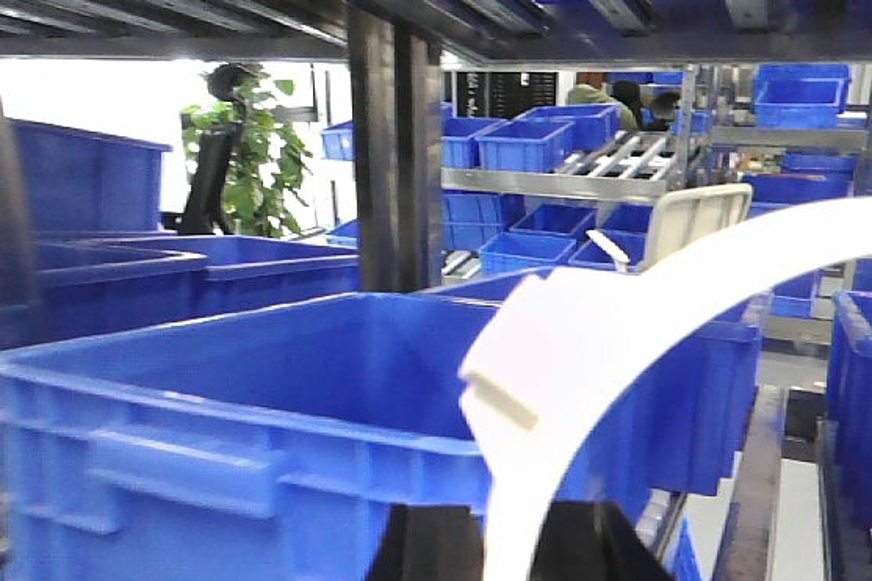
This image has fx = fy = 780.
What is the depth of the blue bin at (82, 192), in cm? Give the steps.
Actual span ≈ 13.8 cm
Edge pixels: (78, 230), (91, 132)
Apparent span = √((91 - 78)² + (230 - 132)²) = 99 px
Distance from the camera = focal length · actual span / apparent span = 780 · 13.8 / 99 = 108.7 cm
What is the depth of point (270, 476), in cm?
33.6
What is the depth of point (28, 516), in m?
0.422
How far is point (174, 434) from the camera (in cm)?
36.9
